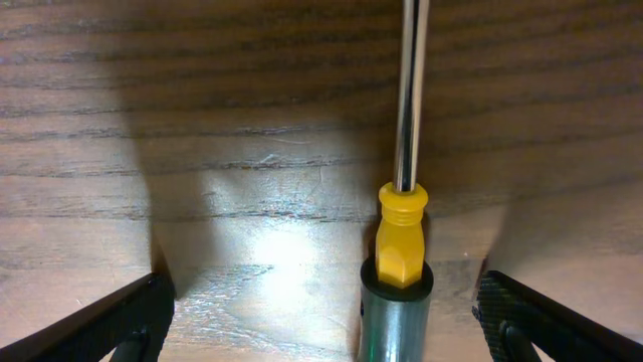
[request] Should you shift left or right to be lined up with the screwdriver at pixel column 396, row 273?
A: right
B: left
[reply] A
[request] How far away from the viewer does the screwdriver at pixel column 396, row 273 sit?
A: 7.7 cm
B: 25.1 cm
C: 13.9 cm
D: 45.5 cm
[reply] A
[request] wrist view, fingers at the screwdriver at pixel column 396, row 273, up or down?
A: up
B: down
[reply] A
